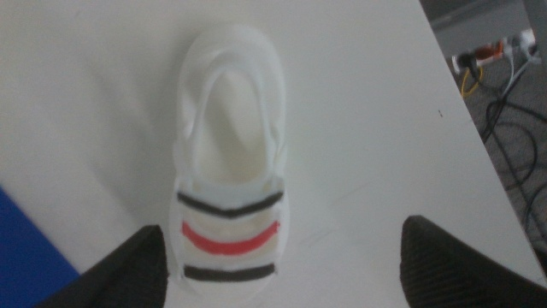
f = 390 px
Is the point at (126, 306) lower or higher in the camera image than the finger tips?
lower
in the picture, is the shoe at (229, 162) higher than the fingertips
yes
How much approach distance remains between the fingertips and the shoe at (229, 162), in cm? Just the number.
7.0
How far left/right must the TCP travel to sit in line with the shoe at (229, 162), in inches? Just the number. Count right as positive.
-1.0
